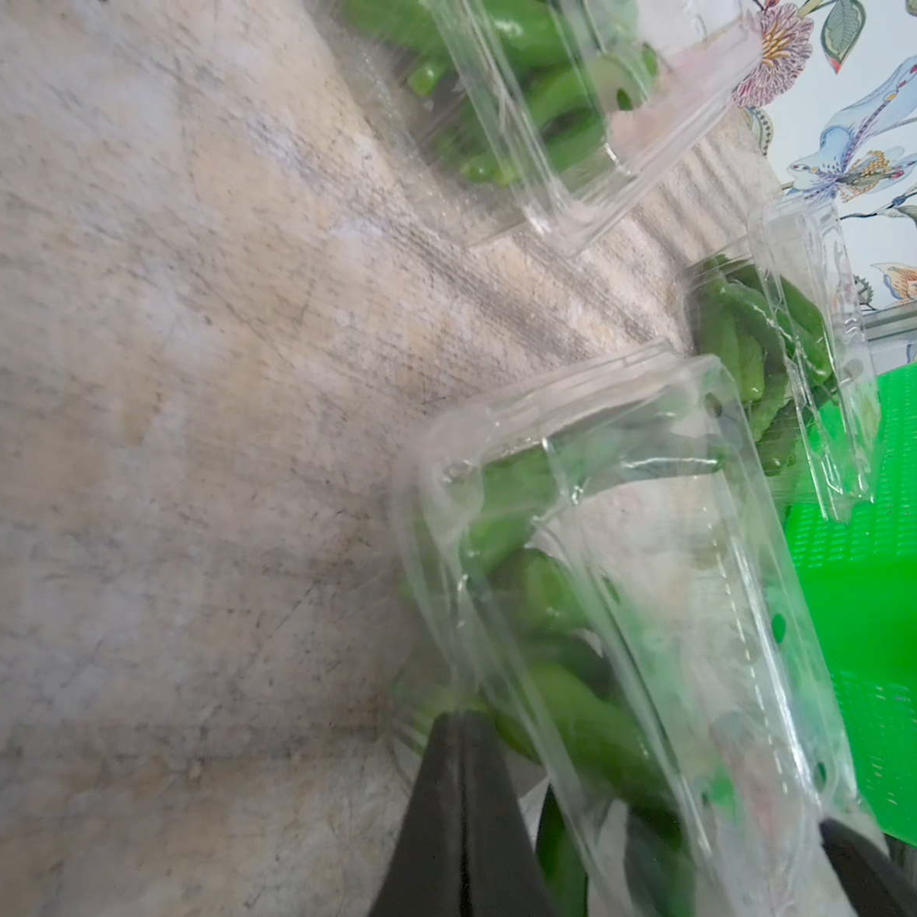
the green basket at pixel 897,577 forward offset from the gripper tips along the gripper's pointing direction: 16.3 cm.
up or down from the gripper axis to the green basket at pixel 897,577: Down.
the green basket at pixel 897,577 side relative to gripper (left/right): Right.
